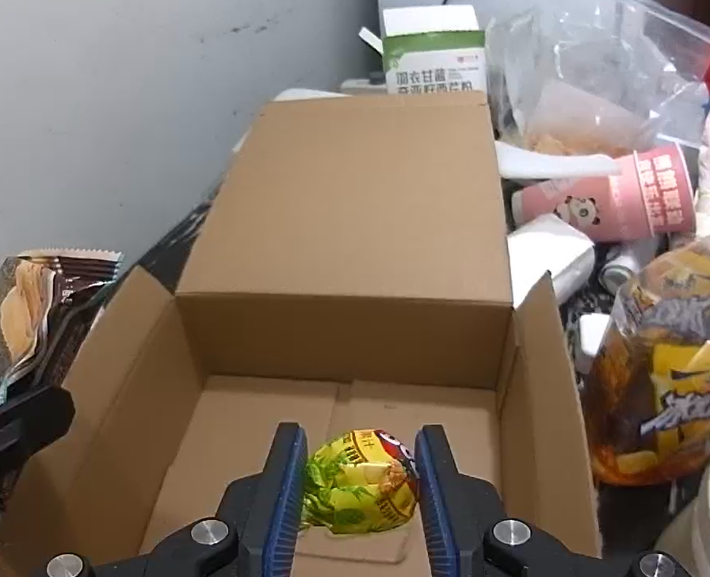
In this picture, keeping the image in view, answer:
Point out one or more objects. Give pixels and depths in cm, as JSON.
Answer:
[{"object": "bare box floor", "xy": [259, 403], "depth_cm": 35.6}, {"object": "small crumpled candy wrapper", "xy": [363, 484], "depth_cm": 10.0}, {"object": "drink bottle", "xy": [689, 356], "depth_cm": 19.1}]

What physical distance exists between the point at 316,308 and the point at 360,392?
78 mm

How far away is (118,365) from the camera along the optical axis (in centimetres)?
27.3

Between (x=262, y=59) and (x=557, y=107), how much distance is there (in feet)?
1.482

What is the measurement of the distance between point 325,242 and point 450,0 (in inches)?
27.45

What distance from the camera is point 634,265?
0.400 m

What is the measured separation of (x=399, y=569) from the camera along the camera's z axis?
0.253 m

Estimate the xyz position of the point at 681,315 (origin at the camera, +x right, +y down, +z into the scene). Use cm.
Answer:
(15.6, 1.1, 19.6)

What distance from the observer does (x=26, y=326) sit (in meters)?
0.131

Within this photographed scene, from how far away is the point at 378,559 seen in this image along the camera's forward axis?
25.8 cm

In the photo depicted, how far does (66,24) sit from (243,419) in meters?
0.421

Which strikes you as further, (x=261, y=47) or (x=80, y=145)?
(x=261, y=47)

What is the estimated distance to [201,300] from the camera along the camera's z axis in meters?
0.330

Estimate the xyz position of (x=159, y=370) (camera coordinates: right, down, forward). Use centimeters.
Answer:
(-13.3, 5.5, 31.0)

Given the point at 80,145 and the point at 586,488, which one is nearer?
the point at 586,488

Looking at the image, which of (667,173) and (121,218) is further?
(121,218)

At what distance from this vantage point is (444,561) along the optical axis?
70 millimetres

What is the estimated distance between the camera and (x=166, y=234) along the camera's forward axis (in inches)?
22.80
